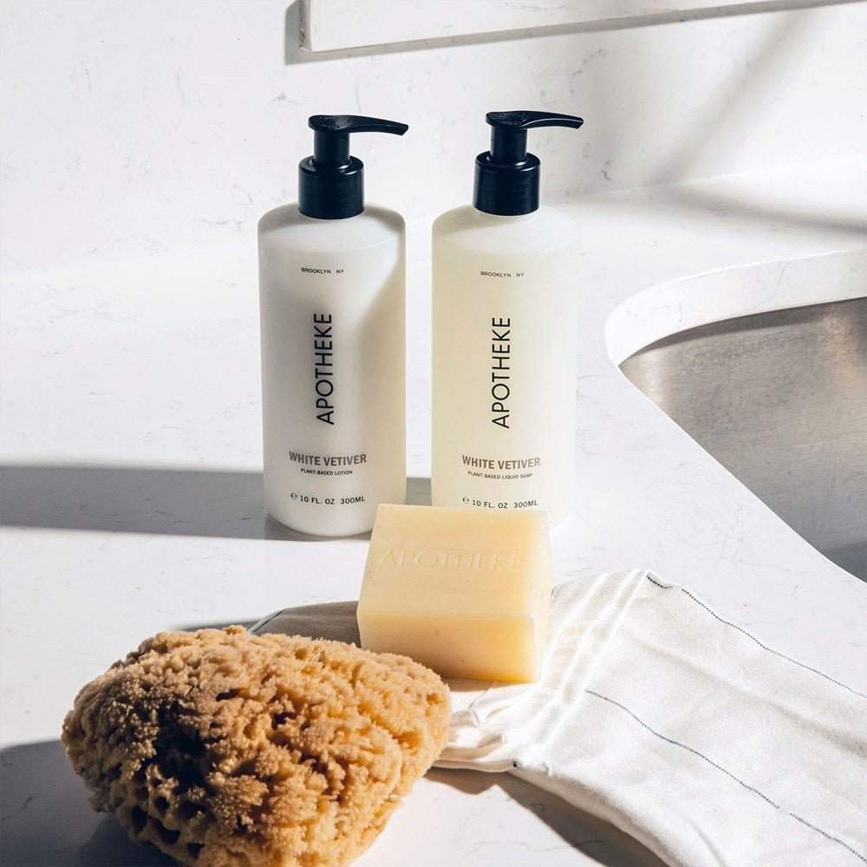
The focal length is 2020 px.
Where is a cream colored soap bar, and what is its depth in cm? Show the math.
Position in the image: (459, 590)
Opposite edges: (367, 563), (547, 616)
Size in pixels = √((547 − 367)² + (616 − 563)²) = 188 px
Physical size ≈ 7.0 cm
Depth = focal length × physical size ÷ size in pixels = 2020 × 7.0 ÷ 188 = 75.2 cm
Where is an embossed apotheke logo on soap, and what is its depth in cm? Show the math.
Position in the image: (453, 560)
Opposite edges: (382, 557), (519, 562)
Size in pixels = √((519 − 382)² + (562 − 557)²) = 137 px
Physical size ≈ 5.2 cm
Depth = focal length × physical size ÷ size in pixels = 2020 × 5.2 ÷ 137 = 76.7 cm
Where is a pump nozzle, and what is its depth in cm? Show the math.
Position in the image: (512, 162)
Opposite edges: (491, 213), (534, 111)
Size in pixels = √((534 − 491)² + (213 − 111)²) = 111 px
Physical size ≈ 4.5 cm
Depth = focal length × physical size ÷ size in pixels = 2020 × 4.5 ÷ 111 = 81.9 cm
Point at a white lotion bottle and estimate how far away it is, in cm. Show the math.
Position in the image: (335, 344)
Opposite edges: (331, 535), (335, 115)
Size in pixels = √((335 − 331)² + (535 − 115)²) = 420 px
Physical size ≈ 17.5 cm
Depth = focal length × physical size ÷ size in pixels = 2020 × 17.5 ÷ 420 = 84.2 cm
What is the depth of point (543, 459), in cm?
85.8
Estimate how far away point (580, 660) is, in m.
0.769
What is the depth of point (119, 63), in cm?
108.6
